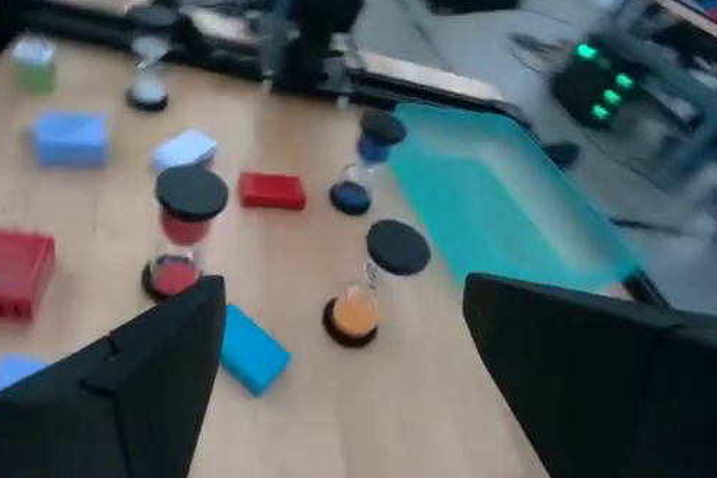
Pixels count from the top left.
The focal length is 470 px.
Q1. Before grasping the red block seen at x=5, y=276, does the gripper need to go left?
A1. Yes.

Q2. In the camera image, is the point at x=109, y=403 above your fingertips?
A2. No.

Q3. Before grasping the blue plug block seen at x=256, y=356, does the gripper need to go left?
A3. Yes.

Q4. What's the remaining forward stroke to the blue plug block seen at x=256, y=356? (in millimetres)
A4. 174

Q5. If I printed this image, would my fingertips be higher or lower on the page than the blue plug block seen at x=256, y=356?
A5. Higher.

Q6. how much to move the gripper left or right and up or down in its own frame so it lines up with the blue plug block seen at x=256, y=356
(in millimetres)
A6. 46 left / 149 down

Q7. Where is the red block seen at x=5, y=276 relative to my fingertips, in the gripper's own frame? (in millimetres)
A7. 204 left / 86 down / 170 forward

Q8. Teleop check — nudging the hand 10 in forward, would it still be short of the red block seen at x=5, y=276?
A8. No.

